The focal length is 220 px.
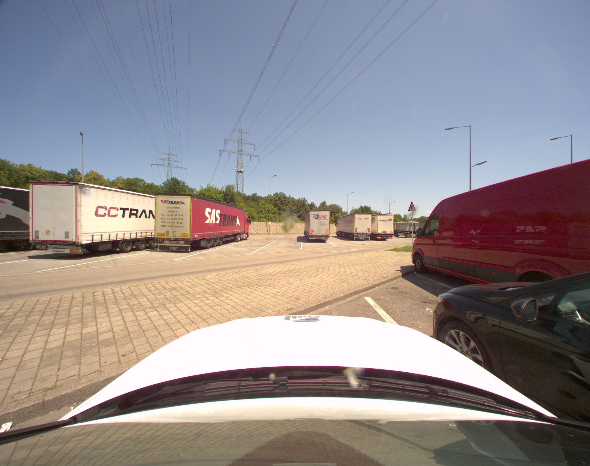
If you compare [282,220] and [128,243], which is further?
[282,220]

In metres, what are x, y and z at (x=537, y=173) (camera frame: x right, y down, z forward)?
(4.12, -0.99, 3.82)

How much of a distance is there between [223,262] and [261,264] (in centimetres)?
232

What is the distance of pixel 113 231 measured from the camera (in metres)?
13.5

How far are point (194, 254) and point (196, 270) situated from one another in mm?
6451

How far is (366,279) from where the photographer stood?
6482 mm

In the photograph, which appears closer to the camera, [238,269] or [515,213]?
[515,213]

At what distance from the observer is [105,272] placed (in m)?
8.60

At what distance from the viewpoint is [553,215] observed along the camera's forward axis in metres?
3.50

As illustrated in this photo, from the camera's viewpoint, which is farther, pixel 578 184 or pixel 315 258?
pixel 315 258

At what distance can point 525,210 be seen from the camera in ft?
13.0

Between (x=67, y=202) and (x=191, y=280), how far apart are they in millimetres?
10631

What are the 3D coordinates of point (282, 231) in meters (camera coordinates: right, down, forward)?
(-3.94, 0.08, 51.33)

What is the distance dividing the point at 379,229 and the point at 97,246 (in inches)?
1218

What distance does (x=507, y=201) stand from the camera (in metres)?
4.36

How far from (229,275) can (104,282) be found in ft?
12.0

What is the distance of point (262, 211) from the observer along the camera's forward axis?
51.8 meters

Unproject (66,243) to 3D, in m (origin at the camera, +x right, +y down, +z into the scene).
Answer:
(-12.01, 0.58, 11.42)

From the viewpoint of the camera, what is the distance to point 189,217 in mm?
14779

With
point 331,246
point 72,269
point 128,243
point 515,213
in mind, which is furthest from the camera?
point 331,246

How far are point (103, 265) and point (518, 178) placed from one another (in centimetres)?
1514

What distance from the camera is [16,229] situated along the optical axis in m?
13.9

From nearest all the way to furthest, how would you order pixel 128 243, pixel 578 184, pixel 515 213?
1. pixel 578 184
2. pixel 515 213
3. pixel 128 243
